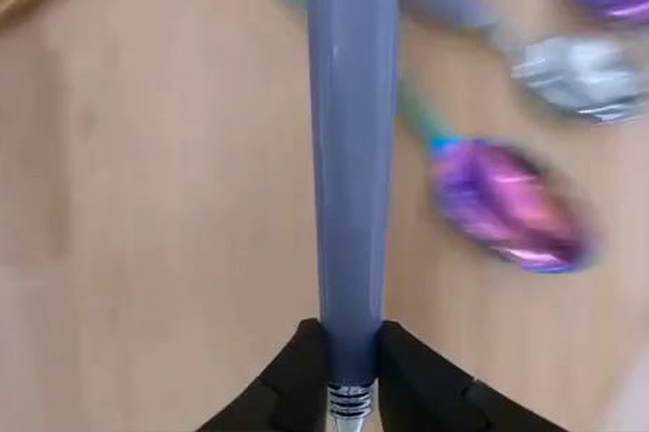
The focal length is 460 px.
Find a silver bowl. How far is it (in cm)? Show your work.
Location: (581, 72)
Opposite edges: (579, 117), (583, 38)
Size in pixels = √((583 - 579)² + (117 - 38)²) = 79 px
Real size ≈ 3.7 cm
Distance from the camera = focal length · real size / size in pixels = 460 · 3.7 / 79 = 21.5 cm
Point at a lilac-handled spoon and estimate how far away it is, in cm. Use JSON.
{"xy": [351, 186], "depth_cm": 8.5}
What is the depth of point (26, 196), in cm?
16.5
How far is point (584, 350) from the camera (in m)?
0.225
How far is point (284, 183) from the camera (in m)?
0.186
